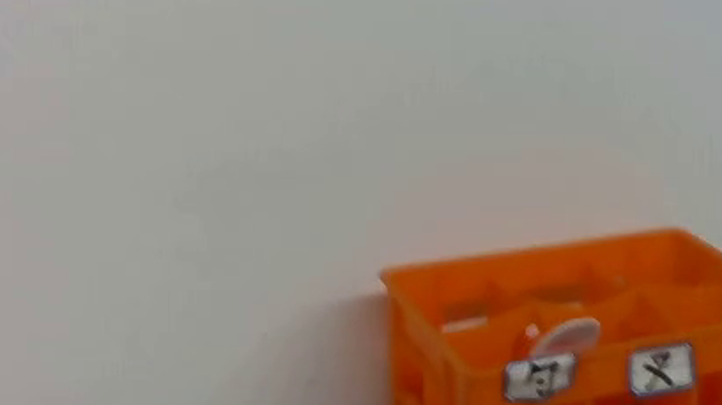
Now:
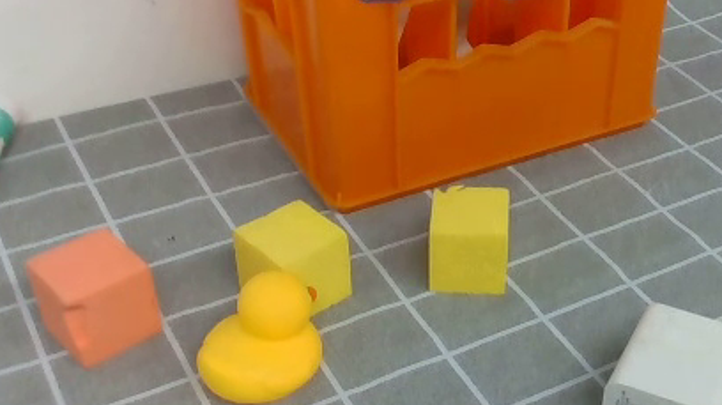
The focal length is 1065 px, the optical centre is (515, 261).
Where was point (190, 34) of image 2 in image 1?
out of view
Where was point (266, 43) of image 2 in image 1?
out of view
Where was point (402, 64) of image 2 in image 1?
out of view
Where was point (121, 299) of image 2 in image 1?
out of view
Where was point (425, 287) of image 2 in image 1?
out of view
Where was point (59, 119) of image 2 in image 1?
out of view
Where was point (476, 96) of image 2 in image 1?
out of view
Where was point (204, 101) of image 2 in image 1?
out of view
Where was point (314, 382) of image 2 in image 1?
out of view
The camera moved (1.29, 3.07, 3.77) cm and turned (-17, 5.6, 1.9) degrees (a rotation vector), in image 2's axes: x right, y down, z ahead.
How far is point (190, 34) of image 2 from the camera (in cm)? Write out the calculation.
Match in image 1: out of view, so can't triangulate
Depth by eye ≈ 62.7 cm
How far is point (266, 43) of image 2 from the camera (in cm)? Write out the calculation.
Match in image 1: out of view, so can't triangulate
Depth by eye ≈ 56.7 cm
